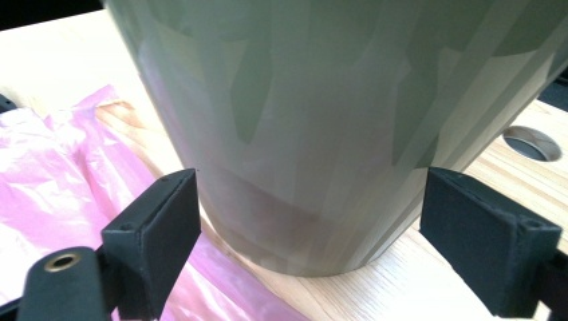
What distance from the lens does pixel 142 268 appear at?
6.3 centimetres

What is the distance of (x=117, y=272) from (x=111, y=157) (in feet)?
0.697

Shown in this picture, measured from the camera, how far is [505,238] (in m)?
0.065

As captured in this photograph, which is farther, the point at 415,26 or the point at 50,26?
the point at 50,26

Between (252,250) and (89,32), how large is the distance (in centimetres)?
40.1

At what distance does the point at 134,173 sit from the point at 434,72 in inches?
8.92

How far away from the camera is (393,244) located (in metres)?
0.201

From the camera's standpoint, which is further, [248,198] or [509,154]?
[509,154]

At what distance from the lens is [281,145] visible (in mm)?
94

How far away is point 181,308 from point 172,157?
123 millimetres

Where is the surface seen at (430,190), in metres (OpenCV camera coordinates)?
(0.045, 0.009, 0.089)

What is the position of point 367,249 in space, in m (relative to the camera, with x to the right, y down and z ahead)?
(0.046, 0.049, 0.159)

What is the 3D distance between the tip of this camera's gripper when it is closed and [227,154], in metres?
0.031

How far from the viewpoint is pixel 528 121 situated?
11.82 inches

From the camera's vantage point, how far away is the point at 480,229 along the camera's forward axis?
7.2cm

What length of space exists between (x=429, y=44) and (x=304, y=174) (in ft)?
0.182

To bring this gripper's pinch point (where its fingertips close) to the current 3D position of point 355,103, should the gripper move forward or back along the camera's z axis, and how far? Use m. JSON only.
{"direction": "back", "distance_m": 0.034}

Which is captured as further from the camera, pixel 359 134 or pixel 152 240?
pixel 359 134

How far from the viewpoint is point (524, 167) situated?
0.254 meters

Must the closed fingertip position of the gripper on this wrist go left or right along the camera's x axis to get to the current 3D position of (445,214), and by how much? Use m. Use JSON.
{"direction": "right", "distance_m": 0.038}

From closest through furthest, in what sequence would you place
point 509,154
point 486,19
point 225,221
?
point 486,19 < point 225,221 < point 509,154

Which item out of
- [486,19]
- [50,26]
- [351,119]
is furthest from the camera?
[50,26]

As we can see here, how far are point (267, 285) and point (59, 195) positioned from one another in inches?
6.54

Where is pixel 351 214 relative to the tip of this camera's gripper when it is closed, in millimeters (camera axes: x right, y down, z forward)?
(20, 16, 10)

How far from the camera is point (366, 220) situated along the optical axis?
0.420 feet

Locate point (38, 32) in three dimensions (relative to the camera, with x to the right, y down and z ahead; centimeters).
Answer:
(-32.7, -17.1, 38.6)

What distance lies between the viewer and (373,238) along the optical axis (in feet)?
0.487
